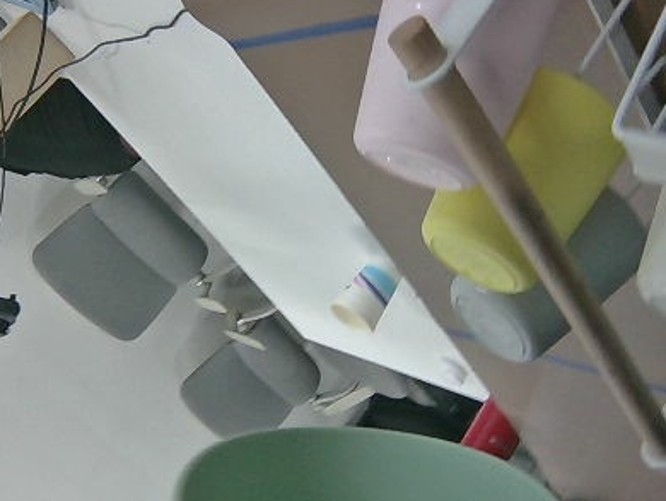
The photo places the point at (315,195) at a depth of one hundred seven centimetres.
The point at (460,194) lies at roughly thirty-five centimetres from the camera.
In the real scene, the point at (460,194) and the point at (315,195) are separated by seventy-two centimetres, point to point.
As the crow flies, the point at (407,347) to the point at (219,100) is fifty-five centimetres.
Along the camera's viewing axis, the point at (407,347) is one hundred thirty-three centimetres out.
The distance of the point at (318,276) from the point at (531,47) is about one hundred one centimetres.
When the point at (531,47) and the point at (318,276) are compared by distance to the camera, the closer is the point at (531,47).
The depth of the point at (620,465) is ninety-one centimetres.
